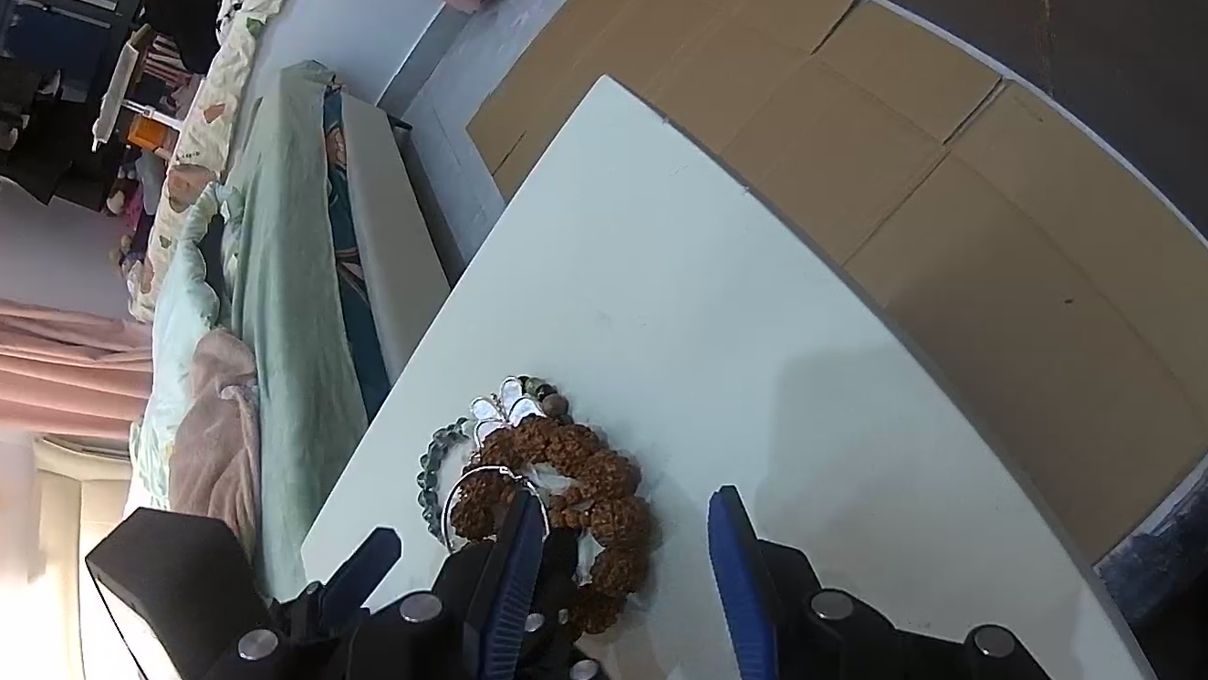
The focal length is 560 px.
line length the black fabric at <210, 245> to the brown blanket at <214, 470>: 506 millimeters
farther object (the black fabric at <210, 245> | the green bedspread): the black fabric
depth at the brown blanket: 551 millimeters
